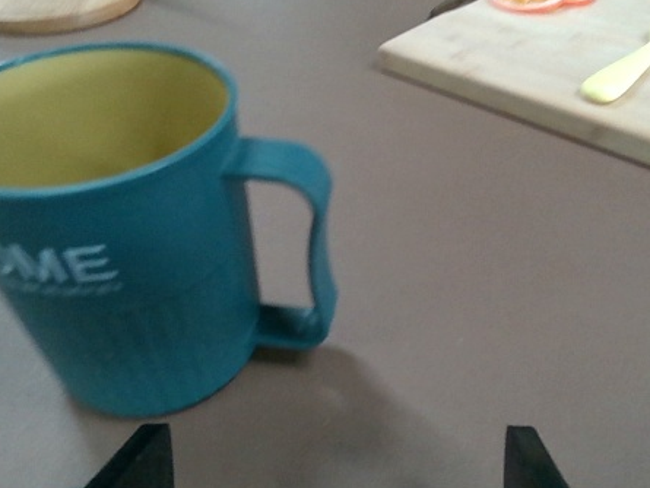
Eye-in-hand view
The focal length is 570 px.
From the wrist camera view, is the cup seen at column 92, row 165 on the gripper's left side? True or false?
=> true
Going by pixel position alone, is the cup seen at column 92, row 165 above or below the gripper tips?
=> above
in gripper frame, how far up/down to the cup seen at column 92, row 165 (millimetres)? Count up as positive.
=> 87
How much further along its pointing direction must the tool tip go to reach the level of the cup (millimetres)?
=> 44
